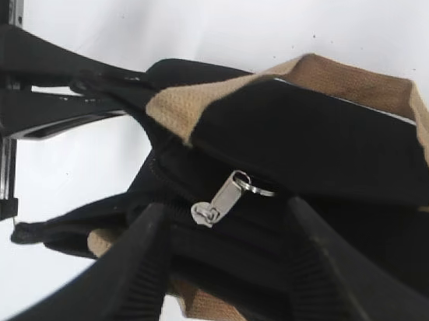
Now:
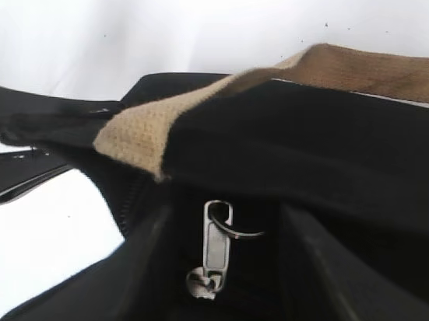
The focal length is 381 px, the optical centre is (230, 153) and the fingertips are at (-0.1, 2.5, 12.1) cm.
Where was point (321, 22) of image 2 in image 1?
[310, 33]
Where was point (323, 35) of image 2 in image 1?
[311, 44]
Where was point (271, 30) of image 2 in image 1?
[268, 34]
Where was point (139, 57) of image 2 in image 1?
[153, 40]
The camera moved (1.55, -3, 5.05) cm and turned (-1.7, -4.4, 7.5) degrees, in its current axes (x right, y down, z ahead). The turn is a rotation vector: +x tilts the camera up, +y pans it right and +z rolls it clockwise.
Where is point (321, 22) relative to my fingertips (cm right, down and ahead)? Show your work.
Match in image 1: (310, 33)
Lens distortion: small
Corrected for the turn = (310, 33) rotated by (1.7, 4.4, -7.5) degrees = (324, 7)
Disparity in y = 7 - 22 = -15 px
Pixels from centre = 7 - 153 = -146 px
Depth = (focal length * move down - pixels from centre * move ahead) / disparity = (381 * (-3) - (-146) * 5.05) / (-15) = (-1143 - (-737.3)) / (-15) = -405.7 / (-15) = 27.0 cm
Right of the camera = (x - centre x) * depth / focal length = (321 - 230) * 27.0 / 381 = 6.4 cm
Down from the camera = (y - centre y) * depth / focal length = (22 - 153) * 27.0 / 381 = -9.3 cm
Offset = (right, down, depth) - fingertips = (6.4, -9.3, 27.0) - (-0.1, 2.5, 12.1) = (6.5, -11.8, 14.9) cm
Would the fingertips close on that exact spot? no
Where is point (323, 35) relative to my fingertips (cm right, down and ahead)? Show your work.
Match in image 1: (311, 44)
Lens distortion: small
Corrected for the turn = (311, 44) rotated by (1.7, 4.4, -7.5) degrees = (327, 18)
Disparity in y = 18 - 35 = -17 px
Pixels from centre = 18 - 153 = -135 px
Depth = (focal length * move down - pixels from centre * move ahead) / disparity = (381 * (-3) - (-135) * 5.05) / (-17) = (-1143 - (-681.75)) / (-17) = -461.25 / (-17) = 27.1 cm
Right of the camera = (x - centre x) * depth / focal length = (323 - 230) * 27.1 / 381 = 6.6 cm
Down from the camera = (y - centre y) * depth / focal length = (35 - 153) * 27.1 / 381 = -8.4 cm
Offset = (right, down, depth) - fingertips = (6.6, -8.4, 27.1) - (-0.1, 2.5, 12.1) = (6.7, -10.9, 15.0) cm
Would the fingertips close on that exact spot? no
